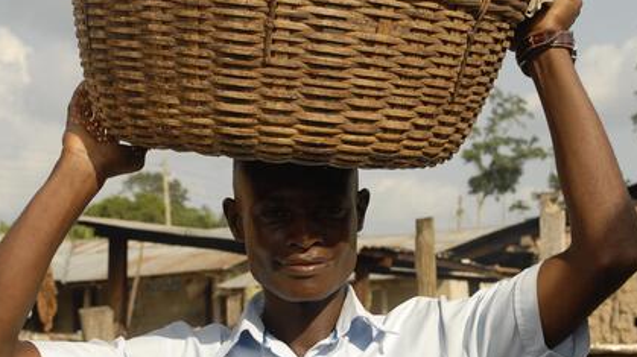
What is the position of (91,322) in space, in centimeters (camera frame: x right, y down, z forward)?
(-93, 59, 524)

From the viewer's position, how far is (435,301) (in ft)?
7.47

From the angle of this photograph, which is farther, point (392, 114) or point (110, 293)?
point (110, 293)

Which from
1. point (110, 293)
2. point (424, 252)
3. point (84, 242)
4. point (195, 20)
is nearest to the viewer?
point (195, 20)

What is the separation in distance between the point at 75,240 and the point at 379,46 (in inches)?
921

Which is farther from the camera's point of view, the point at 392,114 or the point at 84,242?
the point at 84,242

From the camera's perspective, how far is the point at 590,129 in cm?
205

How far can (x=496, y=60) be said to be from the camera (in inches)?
85.7

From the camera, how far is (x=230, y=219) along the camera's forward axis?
2.41 metres

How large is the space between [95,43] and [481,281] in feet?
53.4

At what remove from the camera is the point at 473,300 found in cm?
221

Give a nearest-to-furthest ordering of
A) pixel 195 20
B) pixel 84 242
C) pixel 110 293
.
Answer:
1. pixel 195 20
2. pixel 110 293
3. pixel 84 242

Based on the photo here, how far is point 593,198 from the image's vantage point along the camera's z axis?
2.01m

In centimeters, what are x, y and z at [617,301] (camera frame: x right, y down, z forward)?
(351, 144, 1493)

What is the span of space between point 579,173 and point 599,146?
0.06m

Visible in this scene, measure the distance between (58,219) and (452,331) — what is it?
2.29ft

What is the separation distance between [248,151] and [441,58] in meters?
0.34

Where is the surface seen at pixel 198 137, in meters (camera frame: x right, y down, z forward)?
(-0.19, -0.06, 2.01)

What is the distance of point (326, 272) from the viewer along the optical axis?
219 centimetres

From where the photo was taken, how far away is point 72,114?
2.28m

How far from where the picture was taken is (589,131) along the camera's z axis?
2.05 meters

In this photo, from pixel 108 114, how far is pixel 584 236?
80 centimetres
